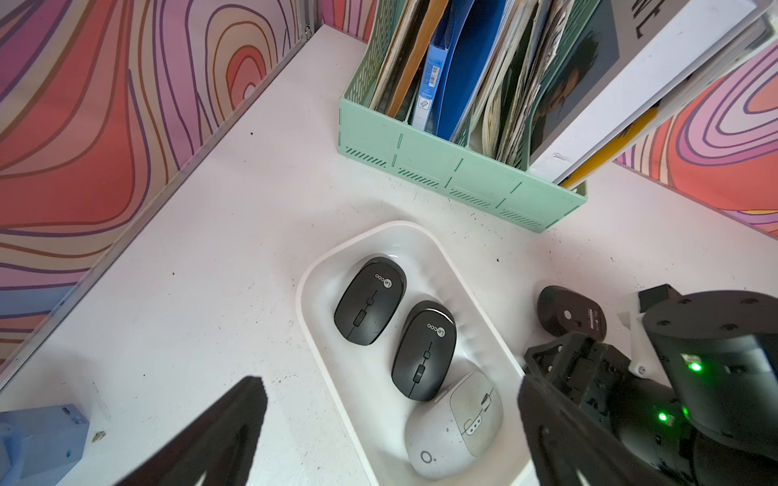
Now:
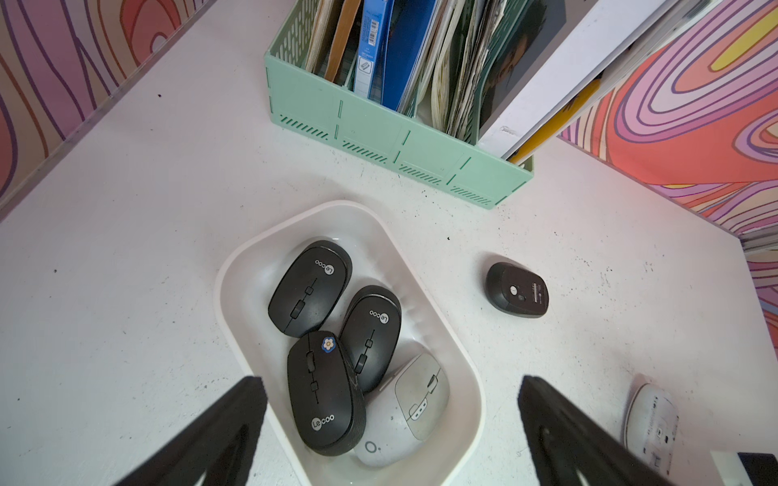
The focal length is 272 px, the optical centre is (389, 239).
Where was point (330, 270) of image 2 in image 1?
[388, 284]
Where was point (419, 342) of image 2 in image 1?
[469, 360]
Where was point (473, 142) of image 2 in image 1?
[524, 168]
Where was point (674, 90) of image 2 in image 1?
[746, 110]
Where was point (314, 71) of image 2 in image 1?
[375, 108]
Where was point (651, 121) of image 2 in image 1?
[721, 143]
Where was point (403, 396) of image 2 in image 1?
[458, 410]
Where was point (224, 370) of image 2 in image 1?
[295, 368]
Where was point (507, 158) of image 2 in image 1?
[559, 183]
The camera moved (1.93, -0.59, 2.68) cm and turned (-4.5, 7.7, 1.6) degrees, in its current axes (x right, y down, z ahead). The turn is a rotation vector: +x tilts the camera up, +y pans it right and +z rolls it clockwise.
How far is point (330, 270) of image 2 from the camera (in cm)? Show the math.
Same point in image 1: (388, 284)
Lens distortion: small
Corrected for the turn = (388, 284) rotated by (4.5, -7.7, -1.6) degrees = (352, 263)
Shift in x = 352 - 330 = 22 px
Pixels from centre = 352 - 389 = -37 px
Depth = (focal length · move right - pixels from centre · move ahead) / shift = (272 · 1.93 - (-37) · 2.68) / 22 = (524.96 - (-99.16)) / 22 = 624.12 / 22 = 28.4 cm
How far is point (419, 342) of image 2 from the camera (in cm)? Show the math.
Same point in image 1: (469, 360)
Lens distortion: small
Corrected for the turn = (469, 360) rotated by (4.5, -7.7, -1.6) degrees = (432, 330)
Shift in x = 432 - 419 = 13 px
Pixels from centre = 432 - 389 = 43 px
Depth = (focal length · move right - pixels from centre · move ahead) / shift = (272 · 1.93 - 43 · 2.68) / 13 = (524.96 - 115.24) / 13 = 409.72 / 13 = 31.5 cm
